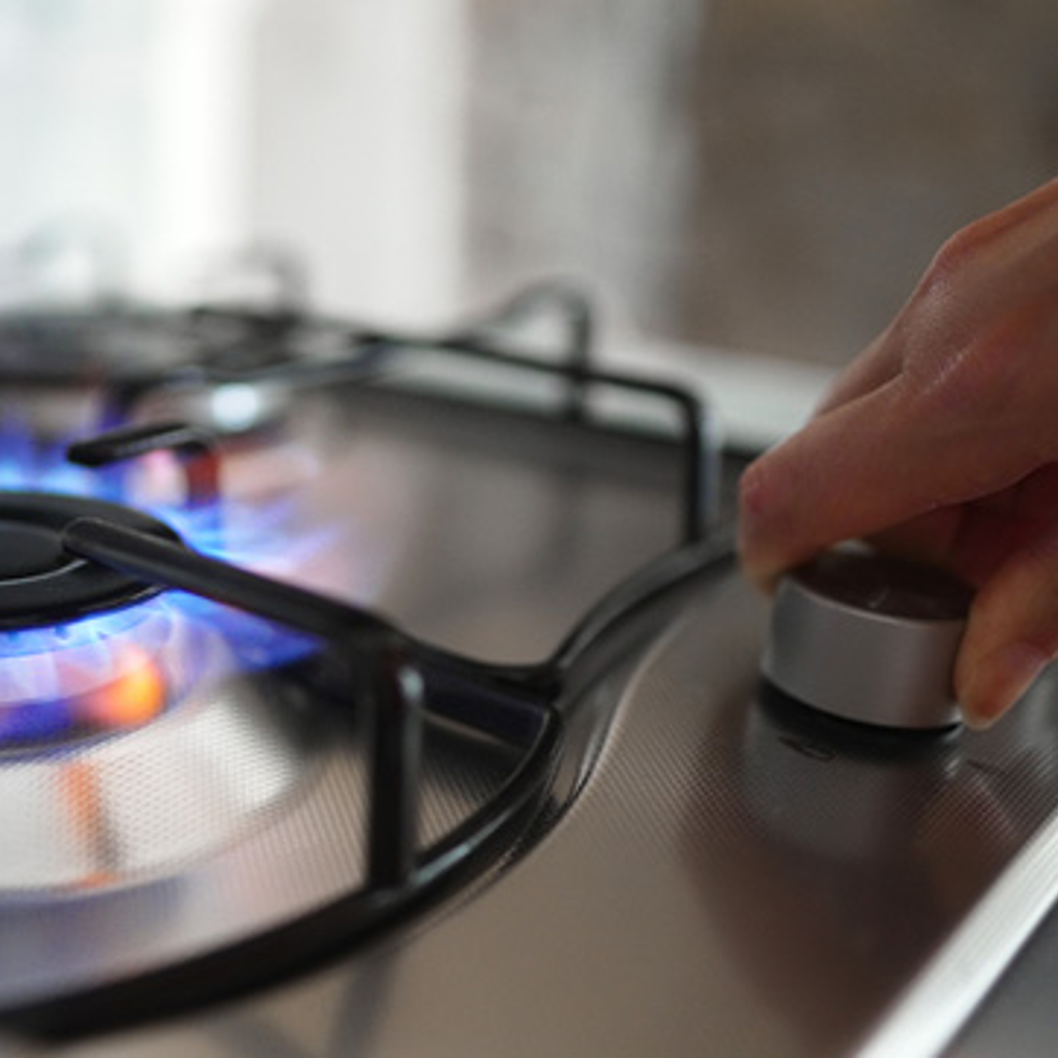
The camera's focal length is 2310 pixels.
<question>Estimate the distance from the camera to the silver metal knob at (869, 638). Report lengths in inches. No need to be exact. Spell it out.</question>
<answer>seventeen inches</answer>
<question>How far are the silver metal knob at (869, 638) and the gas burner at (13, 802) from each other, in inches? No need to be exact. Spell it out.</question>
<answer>six inches</answer>
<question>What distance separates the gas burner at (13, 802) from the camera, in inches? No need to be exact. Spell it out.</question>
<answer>sixteen inches</answer>
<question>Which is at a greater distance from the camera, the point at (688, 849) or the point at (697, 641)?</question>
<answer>the point at (697, 641)</answer>
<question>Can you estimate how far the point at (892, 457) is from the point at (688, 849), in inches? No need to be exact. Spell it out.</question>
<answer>three inches</answer>
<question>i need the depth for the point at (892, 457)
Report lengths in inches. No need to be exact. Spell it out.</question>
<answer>seventeen inches</answer>
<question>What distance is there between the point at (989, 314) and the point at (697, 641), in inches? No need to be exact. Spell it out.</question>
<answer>four inches</answer>
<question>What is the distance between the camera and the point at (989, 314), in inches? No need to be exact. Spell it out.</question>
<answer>sixteen inches</answer>
